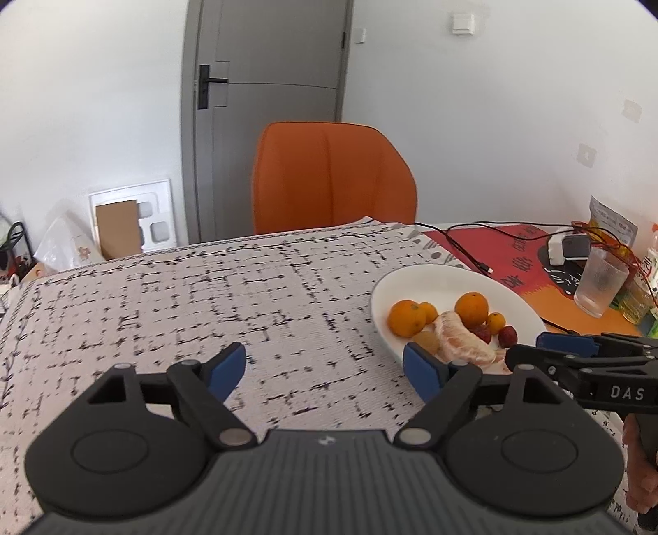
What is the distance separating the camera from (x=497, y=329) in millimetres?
299

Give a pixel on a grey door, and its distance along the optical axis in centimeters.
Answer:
(267,99), 139.4 centimeters

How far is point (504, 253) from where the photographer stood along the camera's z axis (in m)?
0.535

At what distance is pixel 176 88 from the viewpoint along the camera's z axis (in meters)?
1.159

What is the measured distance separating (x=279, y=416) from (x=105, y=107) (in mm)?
1612

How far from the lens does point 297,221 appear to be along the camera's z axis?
2.327 ft

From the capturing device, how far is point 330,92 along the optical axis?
1513mm

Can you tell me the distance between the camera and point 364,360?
27.8 cm

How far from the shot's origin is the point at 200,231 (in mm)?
1603

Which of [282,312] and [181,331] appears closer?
[181,331]

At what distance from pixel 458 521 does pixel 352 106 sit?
5.753 feet

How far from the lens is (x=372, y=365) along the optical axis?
273 millimetres

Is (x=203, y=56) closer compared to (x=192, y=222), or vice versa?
(x=203, y=56)

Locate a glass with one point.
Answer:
(598, 282)

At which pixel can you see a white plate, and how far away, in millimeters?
(436, 284), 357 millimeters

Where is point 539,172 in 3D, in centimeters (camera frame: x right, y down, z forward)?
(62.3, -29.8, 69.9)

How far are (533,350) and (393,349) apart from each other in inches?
4.49

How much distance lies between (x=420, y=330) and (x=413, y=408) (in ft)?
0.268

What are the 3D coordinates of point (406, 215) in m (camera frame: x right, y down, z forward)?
(0.222, -0.165, 0.824)

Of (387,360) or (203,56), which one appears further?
(203,56)
